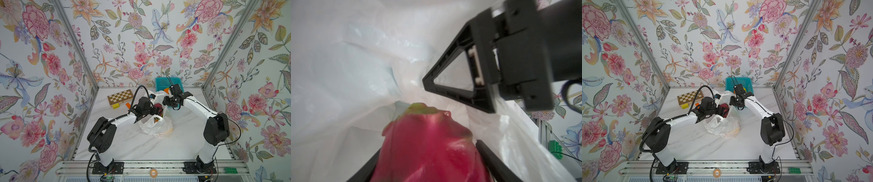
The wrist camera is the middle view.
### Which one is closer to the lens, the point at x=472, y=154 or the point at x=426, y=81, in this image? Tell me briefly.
The point at x=472, y=154, I think.

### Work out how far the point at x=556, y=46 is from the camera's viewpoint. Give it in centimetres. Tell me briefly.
Looks like 6.7 centimeters.

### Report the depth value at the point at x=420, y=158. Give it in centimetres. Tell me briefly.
5.5 centimeters, roughly.

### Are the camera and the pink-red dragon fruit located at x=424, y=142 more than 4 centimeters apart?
Yep

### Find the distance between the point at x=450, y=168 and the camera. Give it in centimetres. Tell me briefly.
Close to 5.5 centimeters.

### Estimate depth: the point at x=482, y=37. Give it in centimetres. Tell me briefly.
7.0 centimeters from the camera.

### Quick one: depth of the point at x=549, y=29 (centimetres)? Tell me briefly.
Depth: 6.8 centimeters.

